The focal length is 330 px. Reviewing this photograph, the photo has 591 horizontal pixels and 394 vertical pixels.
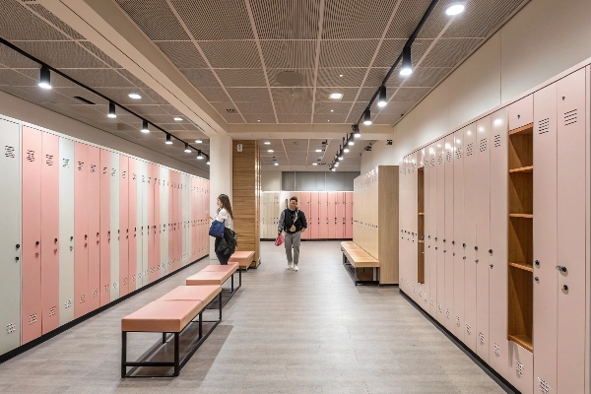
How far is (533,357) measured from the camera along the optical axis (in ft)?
7.70

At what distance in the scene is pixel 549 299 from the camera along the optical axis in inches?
86.3

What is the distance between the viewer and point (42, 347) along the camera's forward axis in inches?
138

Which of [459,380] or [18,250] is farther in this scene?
[18,250]

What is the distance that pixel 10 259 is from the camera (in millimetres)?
3281

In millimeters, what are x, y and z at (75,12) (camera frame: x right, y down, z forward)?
(-1795, -1505, 2730)

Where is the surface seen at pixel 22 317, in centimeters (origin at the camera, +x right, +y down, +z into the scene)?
(-276, 122, 339)

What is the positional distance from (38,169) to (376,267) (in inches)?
214

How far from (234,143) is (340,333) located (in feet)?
17.9

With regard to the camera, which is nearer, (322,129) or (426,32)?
(426,32)

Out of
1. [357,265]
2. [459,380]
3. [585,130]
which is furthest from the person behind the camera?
[357,265]

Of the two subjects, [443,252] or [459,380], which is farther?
[443,252]

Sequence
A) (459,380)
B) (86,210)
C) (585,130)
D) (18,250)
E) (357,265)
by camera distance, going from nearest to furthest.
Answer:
(585,130), (459,380), (18,250), (86,210), (357,265)

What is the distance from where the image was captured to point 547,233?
221 centimetres

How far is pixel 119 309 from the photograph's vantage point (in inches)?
191

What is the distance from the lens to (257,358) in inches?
128

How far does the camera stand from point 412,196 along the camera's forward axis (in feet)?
16.6

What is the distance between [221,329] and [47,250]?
2.16 m

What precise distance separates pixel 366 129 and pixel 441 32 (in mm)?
4128

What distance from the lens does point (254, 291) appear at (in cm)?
591

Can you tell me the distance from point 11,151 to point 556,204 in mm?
4663

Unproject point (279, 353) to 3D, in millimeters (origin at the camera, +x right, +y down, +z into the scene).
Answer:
(-163, 1564, 3355)

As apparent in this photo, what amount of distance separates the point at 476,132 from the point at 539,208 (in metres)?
1.10
